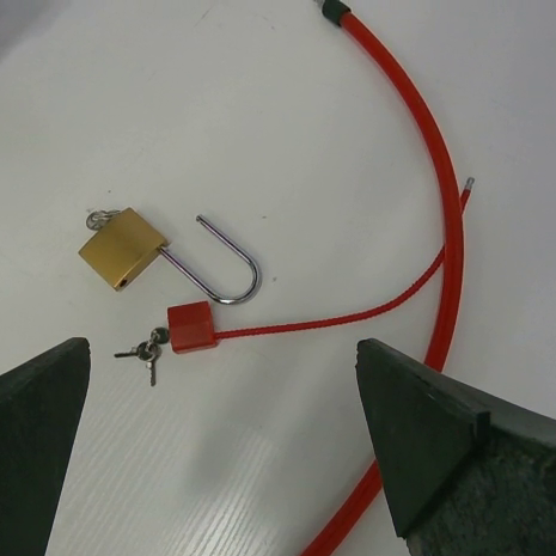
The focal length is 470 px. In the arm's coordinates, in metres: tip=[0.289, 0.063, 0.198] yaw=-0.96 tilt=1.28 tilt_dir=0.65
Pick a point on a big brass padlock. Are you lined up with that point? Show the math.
Big brass padlock: pixel (126, 245)
Where the gripper would land if lowered straight down: (260, 426)
Gap right in the picture: about -0.100 m
Gap up in the picture: about 0.137 m
Picture right, in the arm's axes = (cos(yaw), sin(yaw)) = (cos(-0.96), sin(-0.96)) = (0.574, -0.819)
Picture up, in the arm's axes = (-sin(yaw), cos(yaw)) = (0.819, 0.574)
Move = gap right * picture right + gap up * picture up = -0.100 * (0.574, -0.819) + 0.137 * (0.819, 0.574) = (0.055, 0.161) m
Target = tip + move = (0.289, 0.063) + (0.055, 0.161) = (0.344, 0.224) m
Distance to move = sqrt(0.055^2 + 0.161^2) = 0.170 m
Lined up (within 0.02 m)? 0.170 >= 0.02, so no
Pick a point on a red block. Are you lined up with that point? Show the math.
Red block: pixel (191, 325)
Where the gripper would land if lowered straight down: (260, 426)
Gap right in the picture: about -0.046 m
Gap up in the picture: about 0.069 m
Picture right, in the arm's axes = (cos(yaw), sin(yaw)) = (cos(-0.96), sin(-0.96)) = (0.574, -0.819)
Picture up, in the arm's axes = (-sin(yaw), cos(yaw)) = (0.819, 0.574)
Move = gap right * picture right + gap up * picture up = -0.046 * (0.574, -0.819) + 0.069 * (0.819, 0.574) = (0.030, 0.077) m
Target = tip + move = (0.289, 0.063) + (0.030, 0.077) = (0.319, 0.140) m
Distance to move = sqrt(0.030^2 + 0.077^2) = 0.083 m
Lined up (within 0.02 m)? 0.083 >= 0.02, so no
